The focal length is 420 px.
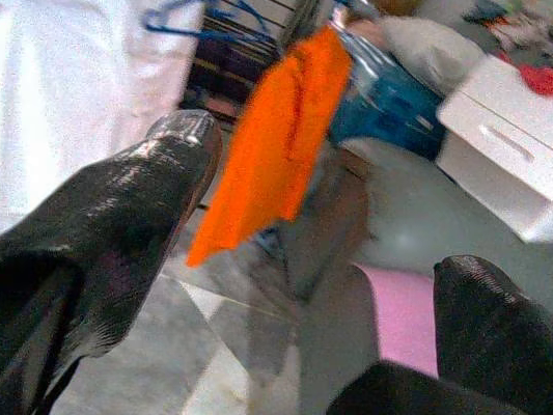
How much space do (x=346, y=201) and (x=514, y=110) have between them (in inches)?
16.38

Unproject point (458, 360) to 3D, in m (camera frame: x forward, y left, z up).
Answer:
(0.082, -0.036, -0.030)

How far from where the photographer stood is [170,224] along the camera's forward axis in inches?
2.73

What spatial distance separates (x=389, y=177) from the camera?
0.85 m

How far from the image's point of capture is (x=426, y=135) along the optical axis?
1065 millimetres

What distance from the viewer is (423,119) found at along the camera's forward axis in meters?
1.04

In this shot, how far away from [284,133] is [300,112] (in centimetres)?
5.3

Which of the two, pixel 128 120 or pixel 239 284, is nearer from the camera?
pixel 128 120

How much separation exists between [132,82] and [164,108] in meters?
0.08

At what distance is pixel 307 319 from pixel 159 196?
1036 millimetres

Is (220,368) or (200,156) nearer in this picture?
(200,156)

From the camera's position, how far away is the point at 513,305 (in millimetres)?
75

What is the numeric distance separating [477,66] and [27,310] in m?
1.09

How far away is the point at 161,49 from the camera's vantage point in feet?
2.65

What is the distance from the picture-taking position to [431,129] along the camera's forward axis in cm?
105.6

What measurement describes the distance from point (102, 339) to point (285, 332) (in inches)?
44.30

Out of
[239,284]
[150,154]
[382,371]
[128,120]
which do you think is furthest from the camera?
[239,284]

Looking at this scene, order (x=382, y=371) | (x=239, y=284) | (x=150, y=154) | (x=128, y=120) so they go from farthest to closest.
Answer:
(x=239, y=284) → (x=128, y=120) → (x=150, y=154) → (x=382, y=371)

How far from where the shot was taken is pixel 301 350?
3.526 ft

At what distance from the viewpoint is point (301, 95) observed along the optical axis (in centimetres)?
83.3

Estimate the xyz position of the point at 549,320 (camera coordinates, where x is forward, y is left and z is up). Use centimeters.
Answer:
(7.2, -4.8, -2.0)

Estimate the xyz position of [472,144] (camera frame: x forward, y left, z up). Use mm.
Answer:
(945, -449, 144)

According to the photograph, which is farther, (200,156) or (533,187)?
(533,187)
